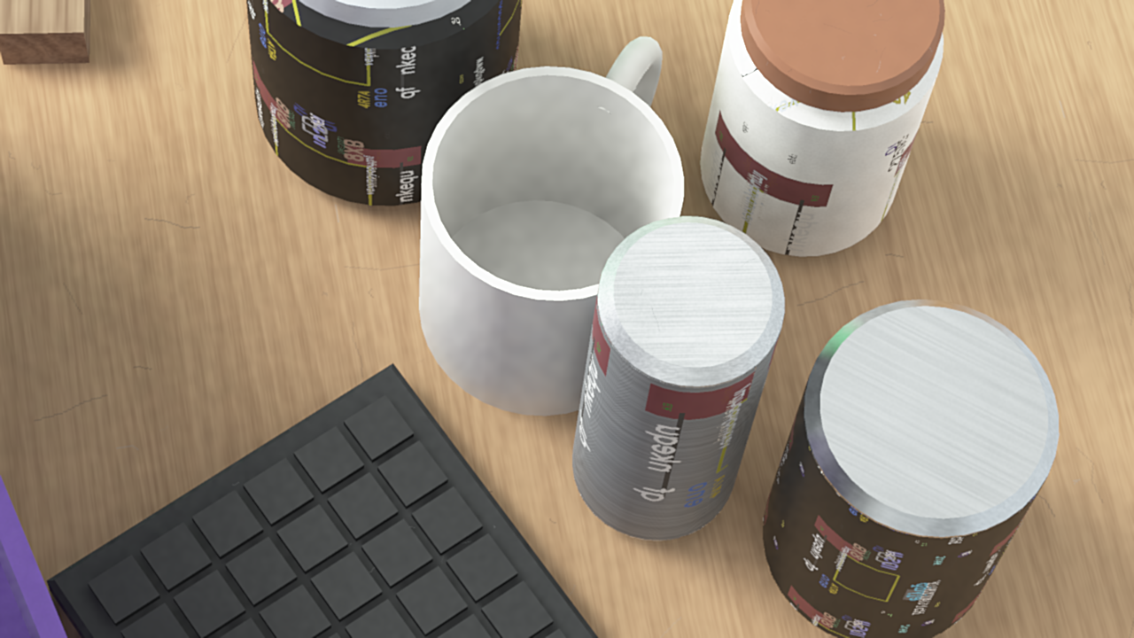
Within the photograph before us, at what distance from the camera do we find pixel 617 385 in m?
0.83

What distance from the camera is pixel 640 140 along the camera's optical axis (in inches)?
35.46

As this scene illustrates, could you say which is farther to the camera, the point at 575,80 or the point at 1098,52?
the point at 1098,52

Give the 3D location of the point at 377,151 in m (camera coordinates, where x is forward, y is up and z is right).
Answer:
(0.926, 0.054, -0.061)

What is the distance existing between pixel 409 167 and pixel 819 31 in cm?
14.8

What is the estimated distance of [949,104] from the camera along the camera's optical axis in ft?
3.27

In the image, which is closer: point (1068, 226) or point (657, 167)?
point (657, 167)

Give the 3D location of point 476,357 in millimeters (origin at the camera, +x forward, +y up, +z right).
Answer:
(912, -12, -29)

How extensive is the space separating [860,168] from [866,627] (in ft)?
0.47

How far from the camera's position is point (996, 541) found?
83.9 cm

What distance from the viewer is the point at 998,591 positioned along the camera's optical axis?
924mm

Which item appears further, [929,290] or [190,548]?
[929,290]

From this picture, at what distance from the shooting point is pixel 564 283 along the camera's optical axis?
3.134 feet

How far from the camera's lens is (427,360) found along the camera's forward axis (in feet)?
3.10

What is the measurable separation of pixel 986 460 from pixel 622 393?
4.15 inches

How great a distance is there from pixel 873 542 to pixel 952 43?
0.24 metres

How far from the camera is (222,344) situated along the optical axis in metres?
0.94
